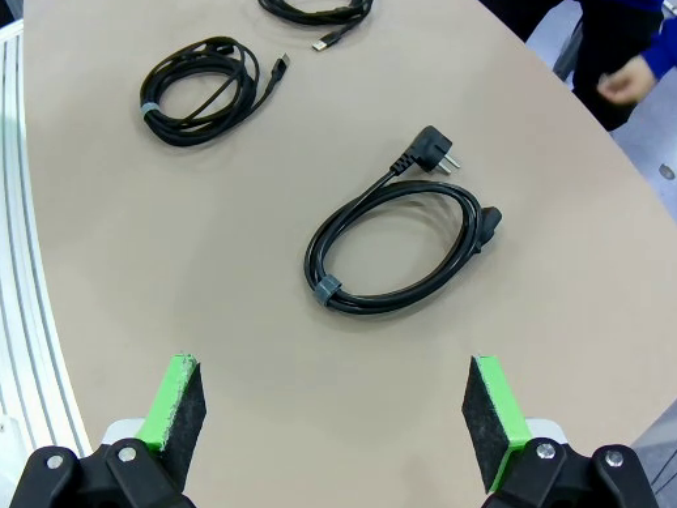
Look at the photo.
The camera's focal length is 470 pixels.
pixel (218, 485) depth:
308 mm
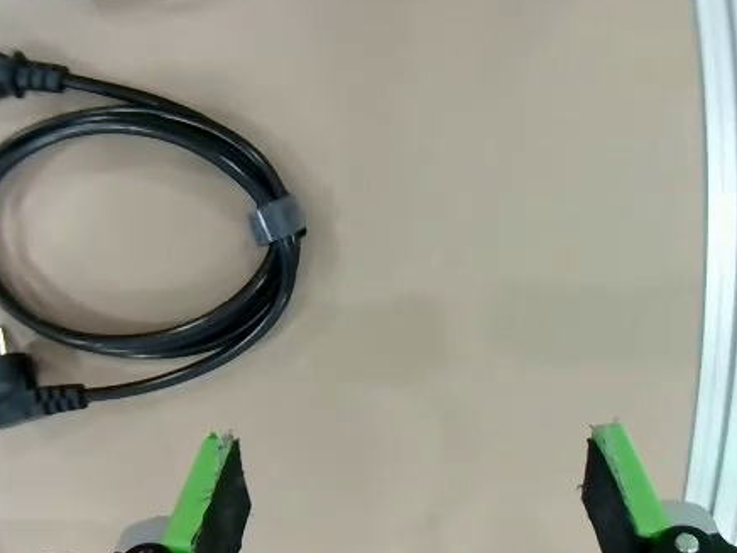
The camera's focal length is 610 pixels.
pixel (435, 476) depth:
256 mm
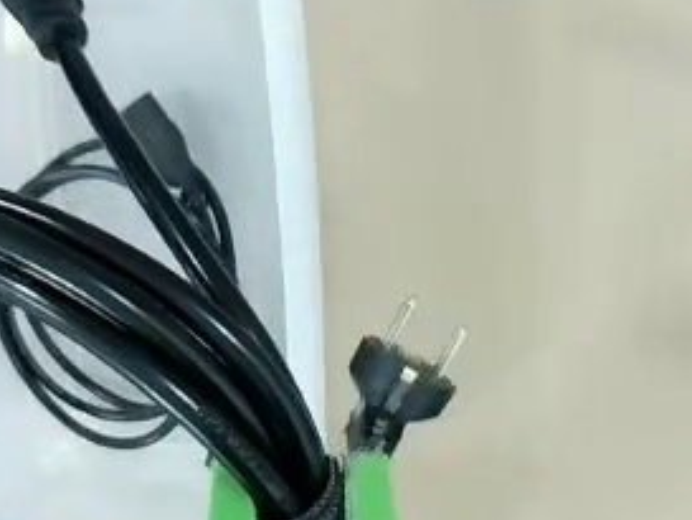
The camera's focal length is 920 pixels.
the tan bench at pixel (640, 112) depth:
418 mm
